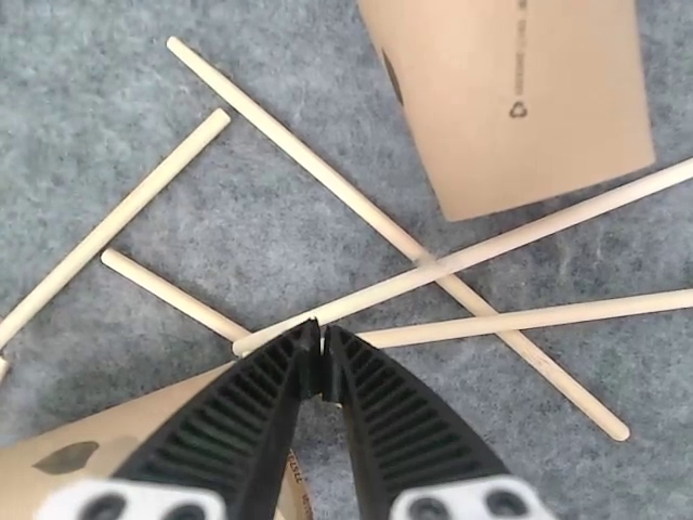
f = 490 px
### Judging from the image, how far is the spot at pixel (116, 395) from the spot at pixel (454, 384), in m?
0.114 m

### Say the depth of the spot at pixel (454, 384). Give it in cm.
16.1 cm

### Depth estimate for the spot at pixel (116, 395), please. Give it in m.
0.168 m

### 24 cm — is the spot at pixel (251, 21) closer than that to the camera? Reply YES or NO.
YES

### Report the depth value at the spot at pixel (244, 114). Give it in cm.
16.2 cm

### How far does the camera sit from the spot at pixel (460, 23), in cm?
10.2 cm

